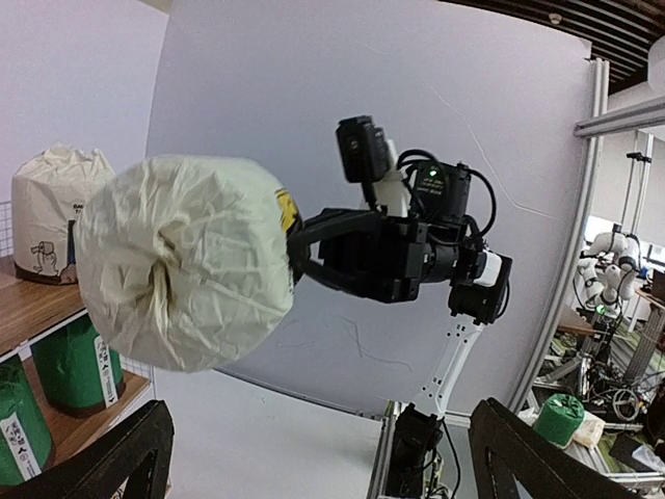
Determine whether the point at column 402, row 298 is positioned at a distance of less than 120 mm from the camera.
No.
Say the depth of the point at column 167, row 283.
14.8 cm.
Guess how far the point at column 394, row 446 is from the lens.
61.4 cm.
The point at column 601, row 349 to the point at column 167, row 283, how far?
294.6 cm.
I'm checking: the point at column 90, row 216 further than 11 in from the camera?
No.
